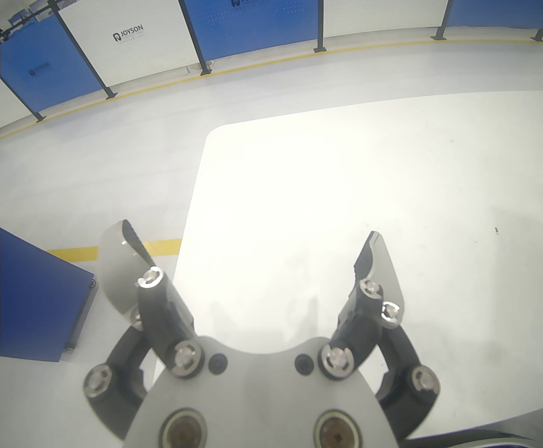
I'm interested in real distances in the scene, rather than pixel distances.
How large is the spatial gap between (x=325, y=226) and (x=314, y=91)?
80.85 inches

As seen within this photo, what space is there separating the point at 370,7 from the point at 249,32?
1.394m

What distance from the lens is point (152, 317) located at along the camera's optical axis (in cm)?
7.1

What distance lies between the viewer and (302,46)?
247.8 cm

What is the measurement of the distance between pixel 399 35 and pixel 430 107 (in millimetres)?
2988

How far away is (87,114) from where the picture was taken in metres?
2.617

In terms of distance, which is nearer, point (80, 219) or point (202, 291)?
point (202, 291)

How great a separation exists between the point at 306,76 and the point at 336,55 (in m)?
0.602

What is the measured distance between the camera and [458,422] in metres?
0.167

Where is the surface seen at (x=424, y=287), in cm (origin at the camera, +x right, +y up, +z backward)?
(20.1, -7.8, -24.4)

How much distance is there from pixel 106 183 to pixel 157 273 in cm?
200.0

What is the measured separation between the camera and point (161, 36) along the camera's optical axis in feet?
7.629

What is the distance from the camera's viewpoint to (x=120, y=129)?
213.7 centimetres

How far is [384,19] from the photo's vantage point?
212.6 cm

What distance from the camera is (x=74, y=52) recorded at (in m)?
2.345

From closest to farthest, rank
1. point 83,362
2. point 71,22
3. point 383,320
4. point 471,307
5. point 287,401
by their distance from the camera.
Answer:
1. point 287,401
2. point 383,320
3. point 471,307
4. point 83,362
5. point 71,22

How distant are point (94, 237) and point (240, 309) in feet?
4.916

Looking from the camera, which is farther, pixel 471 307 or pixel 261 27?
pixel 261 27

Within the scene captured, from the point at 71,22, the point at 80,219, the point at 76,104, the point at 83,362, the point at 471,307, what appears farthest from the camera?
the point at 76,104

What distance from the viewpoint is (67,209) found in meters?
1.512

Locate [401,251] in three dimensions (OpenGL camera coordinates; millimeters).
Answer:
(190, -38, -273)

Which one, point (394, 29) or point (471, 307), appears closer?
point (471, 307)

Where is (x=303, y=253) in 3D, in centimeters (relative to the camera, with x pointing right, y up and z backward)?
(5.7, -4.3, -29.5)
